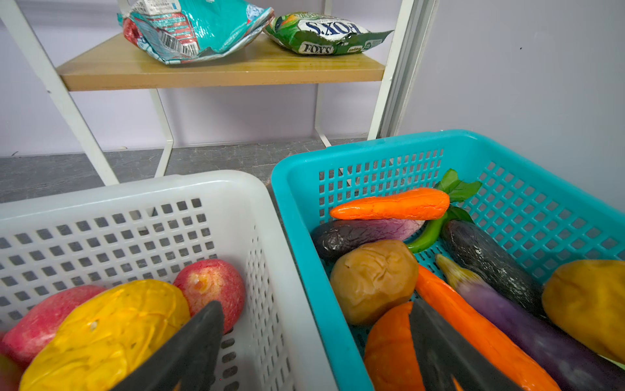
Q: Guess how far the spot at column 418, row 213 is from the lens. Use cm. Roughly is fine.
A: Roughly 25 cm.
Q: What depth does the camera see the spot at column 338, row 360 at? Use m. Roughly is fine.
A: Roughly 0.09 m.
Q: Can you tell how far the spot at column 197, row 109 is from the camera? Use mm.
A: Roughly 395 mm.
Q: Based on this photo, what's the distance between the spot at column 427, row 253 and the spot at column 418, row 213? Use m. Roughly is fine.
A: Roughly 0.05 m.
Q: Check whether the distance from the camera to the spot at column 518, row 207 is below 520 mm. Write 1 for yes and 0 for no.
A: 1
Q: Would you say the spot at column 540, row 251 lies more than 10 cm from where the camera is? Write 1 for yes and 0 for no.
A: 1
